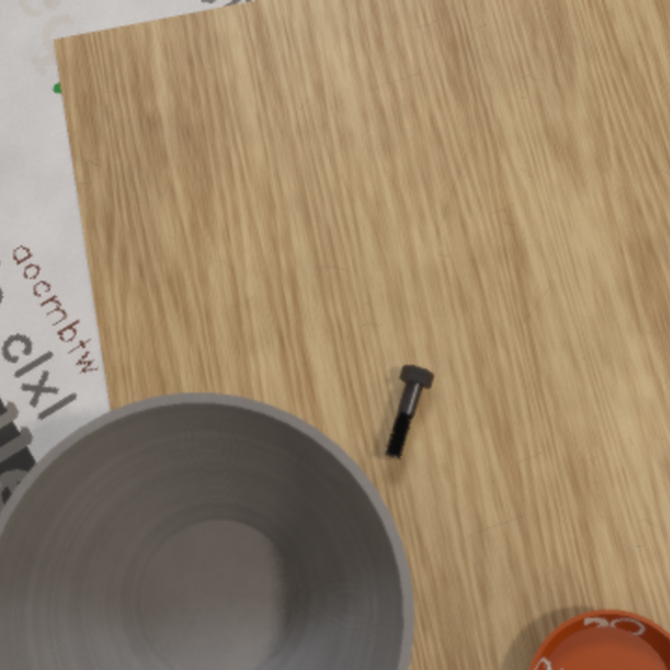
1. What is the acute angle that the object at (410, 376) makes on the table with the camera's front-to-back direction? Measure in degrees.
23 degrees
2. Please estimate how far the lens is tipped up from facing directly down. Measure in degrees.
11 degrees
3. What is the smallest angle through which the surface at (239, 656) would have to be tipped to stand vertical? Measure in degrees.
90 degrees
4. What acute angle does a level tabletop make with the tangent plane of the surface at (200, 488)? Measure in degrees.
51 degrees
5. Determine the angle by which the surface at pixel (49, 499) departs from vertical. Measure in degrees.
25 degrees
